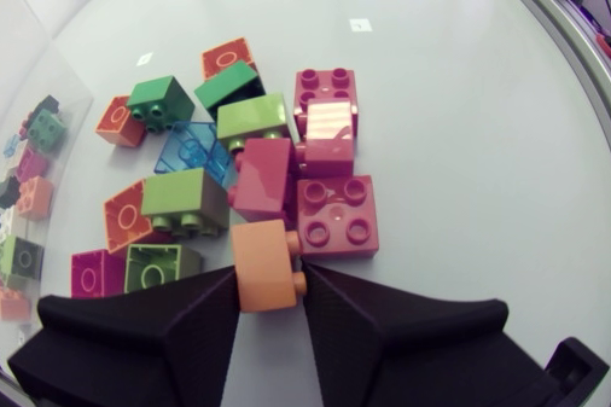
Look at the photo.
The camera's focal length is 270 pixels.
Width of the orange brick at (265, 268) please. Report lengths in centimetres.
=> Approximately 2.1 centimetres.
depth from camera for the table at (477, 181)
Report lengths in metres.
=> Roughly 0.112 metres from the viewpoint.
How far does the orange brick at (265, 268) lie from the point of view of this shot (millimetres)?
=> About 91 millimetres.
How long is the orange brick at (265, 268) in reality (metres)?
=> Around 0.032 metres long.
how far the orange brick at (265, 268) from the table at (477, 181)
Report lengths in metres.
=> roughly 0.114 metres
